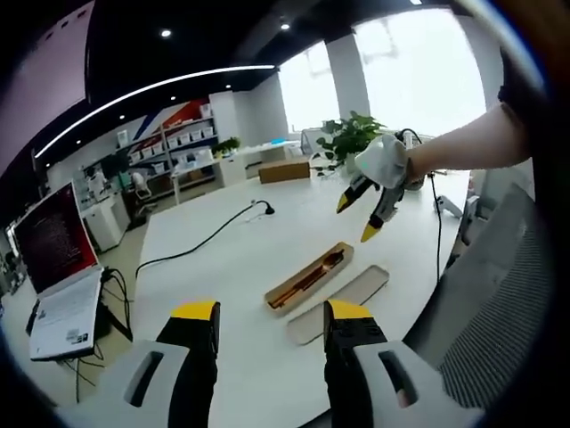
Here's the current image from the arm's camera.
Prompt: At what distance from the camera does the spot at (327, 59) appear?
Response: 2.47 metres

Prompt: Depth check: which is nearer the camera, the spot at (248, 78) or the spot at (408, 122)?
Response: The spot at (408, 122)

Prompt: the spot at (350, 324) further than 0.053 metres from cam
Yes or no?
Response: Yes

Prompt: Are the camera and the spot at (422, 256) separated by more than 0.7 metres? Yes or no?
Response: No

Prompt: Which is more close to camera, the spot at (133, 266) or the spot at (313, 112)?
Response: The spot at (133, 266)

